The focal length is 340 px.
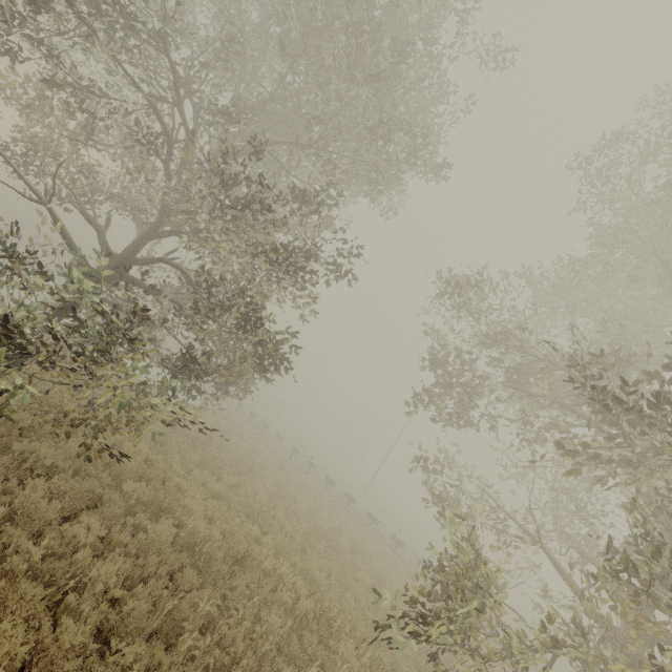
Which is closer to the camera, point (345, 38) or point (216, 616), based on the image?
point (216, 616)

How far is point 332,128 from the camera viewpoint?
10.2m

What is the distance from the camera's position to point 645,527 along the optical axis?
4.28 m

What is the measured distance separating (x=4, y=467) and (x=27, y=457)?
1.57 feet

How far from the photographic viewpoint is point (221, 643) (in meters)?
5.30

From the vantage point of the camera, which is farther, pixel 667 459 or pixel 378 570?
pixel 378 570

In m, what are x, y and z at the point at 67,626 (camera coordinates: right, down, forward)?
(-3.10, 3.35, 3.88)

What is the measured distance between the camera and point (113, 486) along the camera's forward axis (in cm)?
723

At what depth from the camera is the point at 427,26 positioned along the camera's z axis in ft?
32.6

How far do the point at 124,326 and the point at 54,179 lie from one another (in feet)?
12.0

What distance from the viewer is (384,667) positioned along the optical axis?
25.2ft

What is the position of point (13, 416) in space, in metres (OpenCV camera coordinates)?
(-6.22, 1.55, 6.47)

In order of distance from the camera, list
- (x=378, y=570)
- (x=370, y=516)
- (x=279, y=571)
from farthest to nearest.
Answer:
1. (x=370, y=516)
2. (x=378, y=570)
3. (x=279, y=571)

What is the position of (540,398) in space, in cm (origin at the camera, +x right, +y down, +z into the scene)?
(581, 178, 956)

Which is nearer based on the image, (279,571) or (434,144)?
(279,571)

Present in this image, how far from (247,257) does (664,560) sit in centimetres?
746

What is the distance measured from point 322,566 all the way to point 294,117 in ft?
49.4

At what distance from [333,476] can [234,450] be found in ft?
67.1

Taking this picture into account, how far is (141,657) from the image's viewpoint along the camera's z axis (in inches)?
170

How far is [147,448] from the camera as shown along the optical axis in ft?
32.2

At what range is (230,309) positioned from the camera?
723cm

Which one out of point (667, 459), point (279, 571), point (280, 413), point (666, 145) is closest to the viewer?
point (667, 459)

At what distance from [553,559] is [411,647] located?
4701 millimetres
